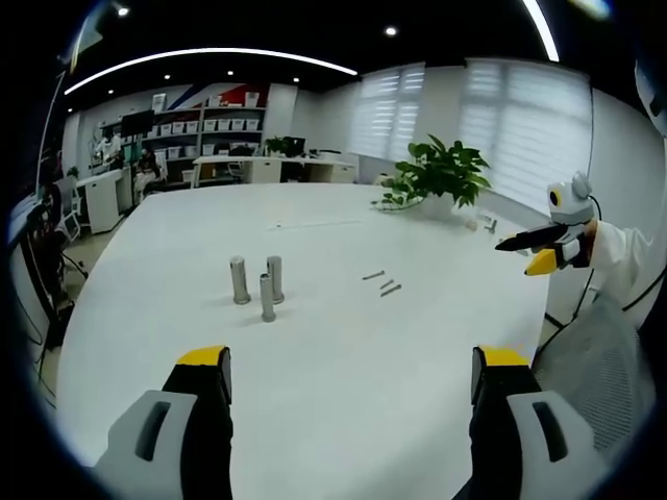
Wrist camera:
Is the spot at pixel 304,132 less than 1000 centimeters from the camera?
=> Yes
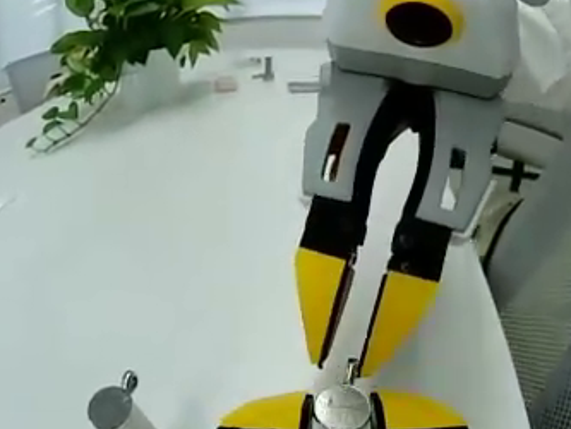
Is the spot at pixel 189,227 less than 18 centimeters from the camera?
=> No
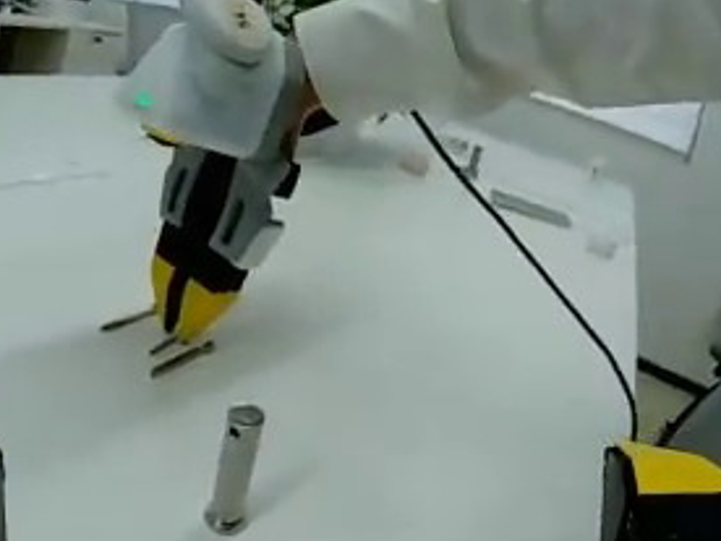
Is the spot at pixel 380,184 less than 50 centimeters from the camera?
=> No
